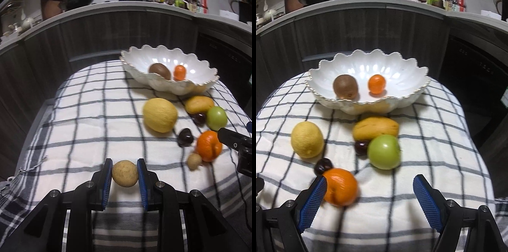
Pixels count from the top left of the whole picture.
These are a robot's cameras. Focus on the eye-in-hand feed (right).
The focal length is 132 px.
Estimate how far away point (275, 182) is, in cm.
17.0
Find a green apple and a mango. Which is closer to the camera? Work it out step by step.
Green apple: pixel (384, 151), depth ≈ 16.8 cm
Mango: pixel (375, 127), depth ≈ 20.3 cm
Compare the depths: 16.8 < 20.3
Answer: green apple
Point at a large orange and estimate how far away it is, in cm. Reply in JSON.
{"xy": [341, 189], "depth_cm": 13.7}
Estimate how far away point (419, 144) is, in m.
0.221
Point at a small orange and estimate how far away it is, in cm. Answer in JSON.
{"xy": [377, 84], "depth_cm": 26.7}
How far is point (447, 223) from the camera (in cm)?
5.3
